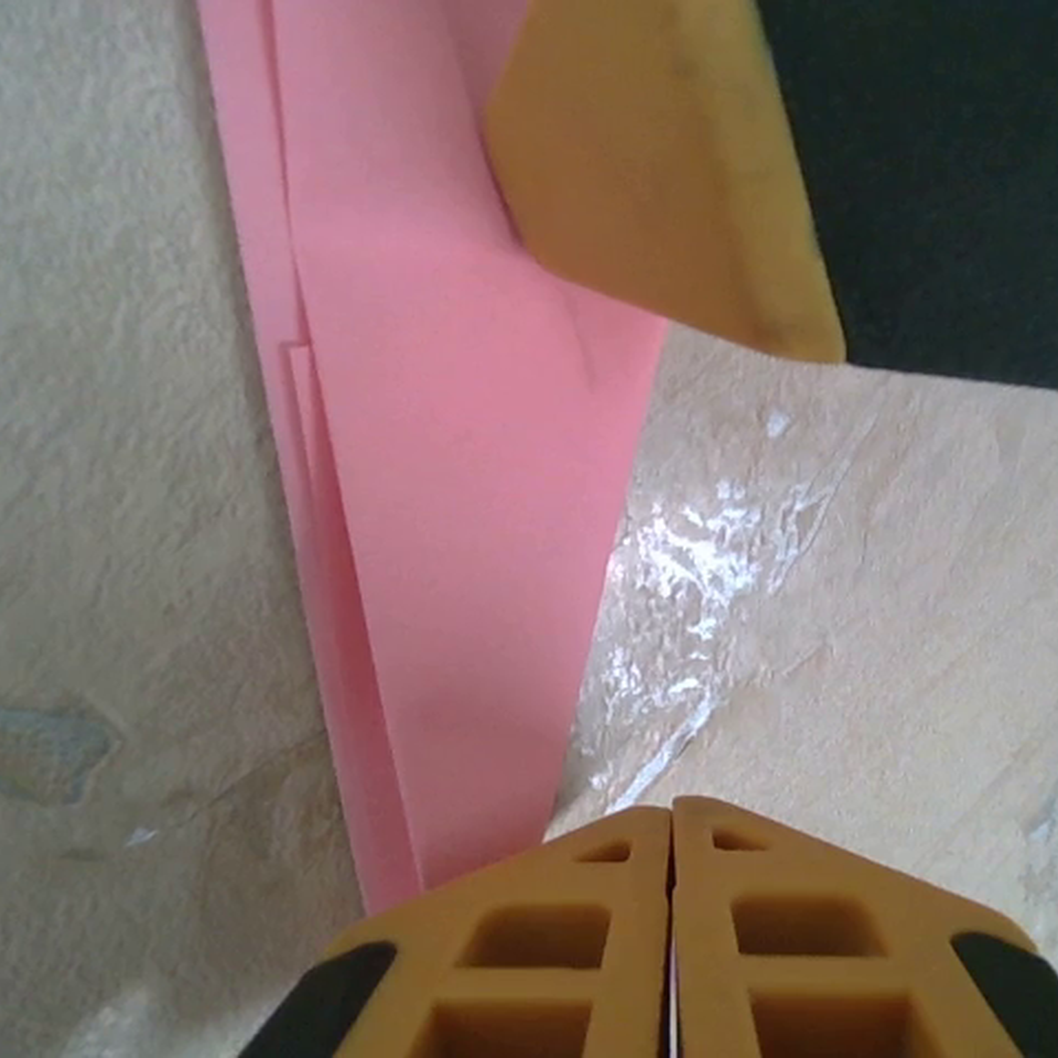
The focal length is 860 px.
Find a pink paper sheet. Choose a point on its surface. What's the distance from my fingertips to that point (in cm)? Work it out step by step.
Where the fingertips would meet: pixel (666, 837), depth ≈ 9.4 cm
Pink paper sheet: pixel (459, 395), depth ≈ 8.3 cm
Ahead = object depth - fingertip depth = 8.3 - 9.4 = -1.1 cm
Right of the fingertips ≈ -2.0 cm
Down from the fingertips ≈ -4.7 cm
Straight-line distance = √(ahead² + right² + down²) = √((-1.1)² + (-2.0)² + (-4.7)²) = 5.2 cm
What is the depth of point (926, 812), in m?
0.143
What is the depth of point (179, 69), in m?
0.067
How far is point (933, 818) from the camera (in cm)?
14.5
